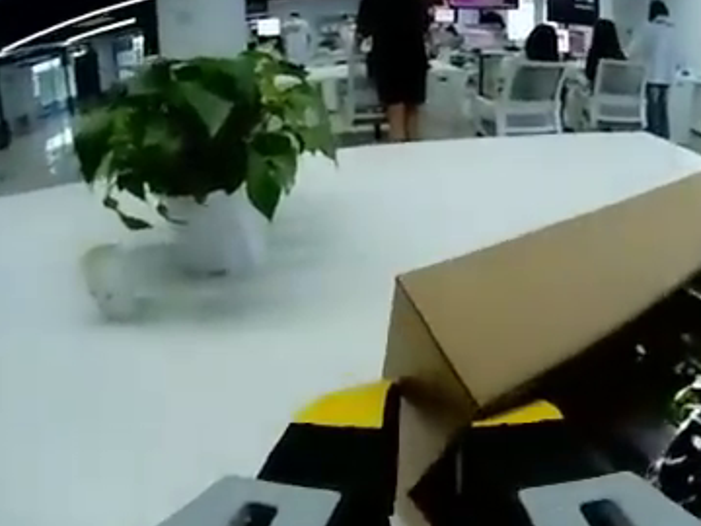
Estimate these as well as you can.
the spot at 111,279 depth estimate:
48.1 cm
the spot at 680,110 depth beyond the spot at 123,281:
254.6 cm
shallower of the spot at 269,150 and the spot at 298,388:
the spot at 298,388
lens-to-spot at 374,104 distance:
303.5 cm
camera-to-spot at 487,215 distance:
65.0 cm
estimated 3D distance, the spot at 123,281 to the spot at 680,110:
475.6 cm
